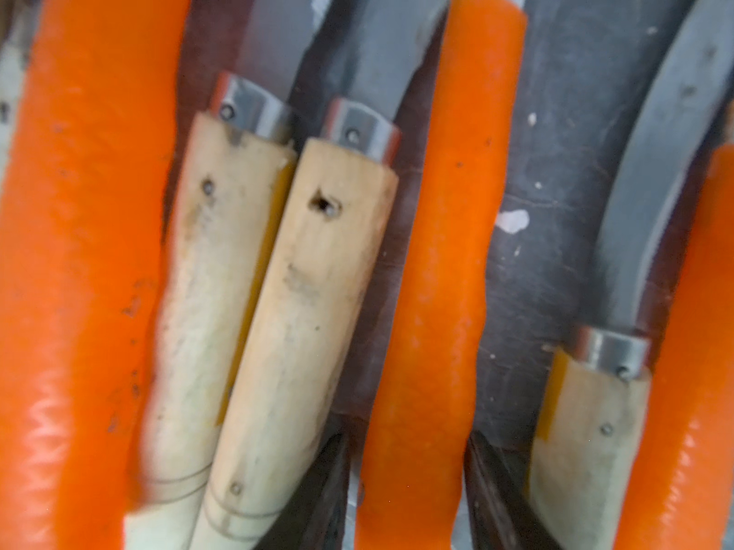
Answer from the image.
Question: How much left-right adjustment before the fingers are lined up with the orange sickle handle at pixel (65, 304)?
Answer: Left 57 mm

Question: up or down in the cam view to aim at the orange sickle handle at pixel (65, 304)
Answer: Up

